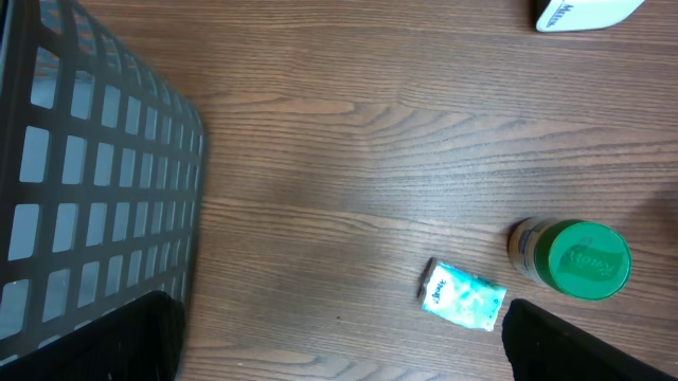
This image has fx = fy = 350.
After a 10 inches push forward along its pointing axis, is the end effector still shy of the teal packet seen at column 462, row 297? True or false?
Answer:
false
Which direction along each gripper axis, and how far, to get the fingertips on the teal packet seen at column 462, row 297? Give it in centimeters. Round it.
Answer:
right: 12; down: 17; forward: 19
